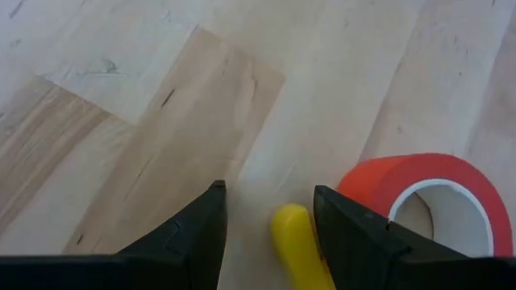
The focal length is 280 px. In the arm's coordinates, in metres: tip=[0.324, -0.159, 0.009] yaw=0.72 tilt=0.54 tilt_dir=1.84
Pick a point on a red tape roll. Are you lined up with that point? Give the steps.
Red tape roll: pixel (440, 193)
Going straight down, the gripper lands at: (254, 195)
Offset right in the picture: about 0.081 m
Offset up in the picture: about 0.001 m
Picture right, in the arm's axes = (cos(yaw), sin(yaw)) = (cos(0.72), sin(0.72)) = (0.752, 0.659)
Picture up, in the arm's axes = (-sin(yaw), cos(yaw)) = (-0.659, 0.752)
Move = offset right * picture right + offset up * picture up = 0.081 * (0.752, 0.659) + 0.001 * (-0.659, 0.752) = (0.060, 0.054) m
Target = tip + move = (0.324, -0.159) + (0.060, 0.054) = (0.384, -0.105) m
Distance to move = sqrt(0.060^2 + 0.054^2) = 0.081 m
Lined up (within 0.02 m)? 0.081 >= 0.02, so no
